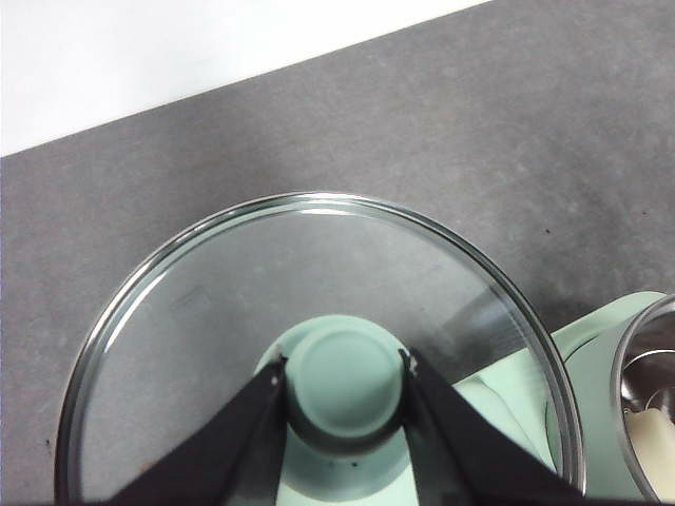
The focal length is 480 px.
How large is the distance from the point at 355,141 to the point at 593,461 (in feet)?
1.122

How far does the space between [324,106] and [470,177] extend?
0.169 meters

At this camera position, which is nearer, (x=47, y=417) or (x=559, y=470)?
(x=559, y=470)

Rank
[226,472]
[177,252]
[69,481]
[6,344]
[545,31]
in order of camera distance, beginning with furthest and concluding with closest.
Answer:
[545,31] → [6,344] → [177,252] → [69,481] → [226,472]

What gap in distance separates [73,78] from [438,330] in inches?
14.79

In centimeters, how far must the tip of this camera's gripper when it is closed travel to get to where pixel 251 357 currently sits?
24.7

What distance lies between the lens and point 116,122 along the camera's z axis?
48.0cm

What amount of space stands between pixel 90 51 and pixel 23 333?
0.240m

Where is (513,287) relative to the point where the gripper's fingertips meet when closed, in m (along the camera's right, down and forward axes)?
(0.059, -0.018, 0.049)

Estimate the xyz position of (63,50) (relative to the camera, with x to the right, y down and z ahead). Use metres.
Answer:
(-0.230, -0.166, 0.392)

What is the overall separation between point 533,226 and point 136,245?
1.202 ft

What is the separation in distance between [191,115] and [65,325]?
0.763 ft

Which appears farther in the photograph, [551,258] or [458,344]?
[551,258]

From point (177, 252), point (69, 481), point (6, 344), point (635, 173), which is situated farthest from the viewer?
point (635, 173)

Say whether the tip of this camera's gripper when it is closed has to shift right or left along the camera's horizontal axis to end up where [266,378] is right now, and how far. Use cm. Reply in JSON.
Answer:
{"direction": "left", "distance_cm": 1.8}

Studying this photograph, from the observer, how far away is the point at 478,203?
465mm

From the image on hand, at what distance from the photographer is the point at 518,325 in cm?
17.0

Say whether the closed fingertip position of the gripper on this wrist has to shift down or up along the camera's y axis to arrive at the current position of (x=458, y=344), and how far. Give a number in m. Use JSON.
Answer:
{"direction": "down", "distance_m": 0.037}

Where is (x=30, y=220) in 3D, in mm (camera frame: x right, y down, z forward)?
(-282, -29, 430)

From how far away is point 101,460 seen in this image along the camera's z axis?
1.157ft

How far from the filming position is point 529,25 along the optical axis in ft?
1.876

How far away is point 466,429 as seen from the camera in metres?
0.083

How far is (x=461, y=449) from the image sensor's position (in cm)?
7.8

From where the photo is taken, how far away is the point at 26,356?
1.251ft

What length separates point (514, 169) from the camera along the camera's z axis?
48.4cm

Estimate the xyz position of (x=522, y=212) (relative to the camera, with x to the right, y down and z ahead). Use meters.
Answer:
(0.171, -0.040, 0.464)

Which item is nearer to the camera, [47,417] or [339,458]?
[339,458]
